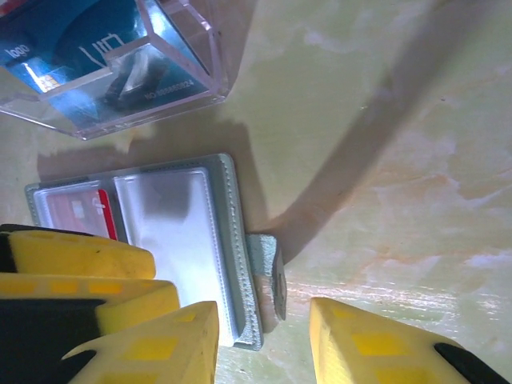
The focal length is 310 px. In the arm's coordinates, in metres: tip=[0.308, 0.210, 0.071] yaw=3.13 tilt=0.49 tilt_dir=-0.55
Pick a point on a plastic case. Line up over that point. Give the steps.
Plastic case: at (186, 42)
Spot straight below the gripper: (314, 249)
Error right in the picture ~ -0.047 m
Error up in the picture ~ 0.090 m
Picture right, in the arm's axes = (cos(yaw), sin(yaw)) = (cos(3.13), sin(3.13)) = (-1.000, 0.012)
Picture up, in the arm's axes = (-sin(yaw), cos(yaw)) = (-0.012, -1.000)
Move = error right * picture right + error up * picture up = -0.047 * (-1.000, 0.012) + 0.090 * (-0.012, -1.000) = (0.046, -0.091) m
New position = tip + move = (0.308, 0.210) + (0.046, -0.091) = (0.354, 0.119) m
Length of the move = sqrt(0.046**2 + (-0.091)**2) = 0.102 m
Lined up to begin with (within 0.02 m)? 0.102 >= 0.02, so no
